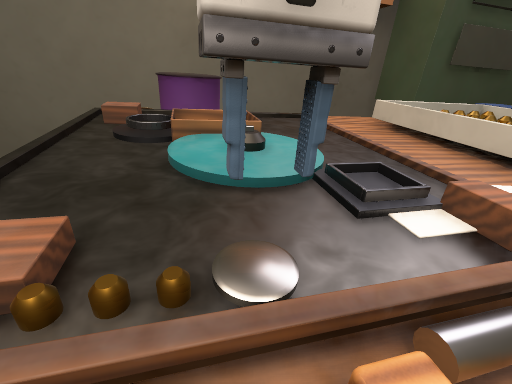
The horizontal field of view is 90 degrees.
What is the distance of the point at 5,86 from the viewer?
5.110ft

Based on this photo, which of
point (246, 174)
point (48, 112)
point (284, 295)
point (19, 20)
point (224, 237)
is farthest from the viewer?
point (48, 112)

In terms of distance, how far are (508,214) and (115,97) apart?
6.595 ft

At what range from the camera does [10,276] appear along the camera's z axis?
0.189 meters

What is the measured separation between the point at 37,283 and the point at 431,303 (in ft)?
1.064

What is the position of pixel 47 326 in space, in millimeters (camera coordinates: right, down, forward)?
(-157, 101, 193)

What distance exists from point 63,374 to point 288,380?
15.3 cm

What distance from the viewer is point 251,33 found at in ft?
0.485

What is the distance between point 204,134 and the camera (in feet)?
2.107

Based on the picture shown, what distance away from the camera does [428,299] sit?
22.0cm

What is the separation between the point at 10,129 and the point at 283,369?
2.242 m

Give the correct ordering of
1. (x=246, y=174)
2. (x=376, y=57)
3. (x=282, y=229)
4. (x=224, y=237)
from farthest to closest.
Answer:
(x=376, y=57) → (x=246, y=174) → (x=282, y=229) → (x=224, y=237)

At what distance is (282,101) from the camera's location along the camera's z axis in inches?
79.99

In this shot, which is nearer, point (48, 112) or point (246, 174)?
point (246, 174)

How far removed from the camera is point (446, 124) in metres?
0.912

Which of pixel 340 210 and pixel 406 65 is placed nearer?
pixel 340 210

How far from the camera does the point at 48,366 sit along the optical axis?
0.152 meters

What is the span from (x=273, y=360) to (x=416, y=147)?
94.2 cm

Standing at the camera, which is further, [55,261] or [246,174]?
[246,174]

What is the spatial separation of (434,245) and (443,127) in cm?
81.1

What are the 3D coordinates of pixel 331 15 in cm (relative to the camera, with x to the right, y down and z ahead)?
(4.5, -10.6, 15.4)

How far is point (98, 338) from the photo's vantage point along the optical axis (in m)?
0.169

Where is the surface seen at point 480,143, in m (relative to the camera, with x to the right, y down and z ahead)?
(0.712, -0.154, 0.810)
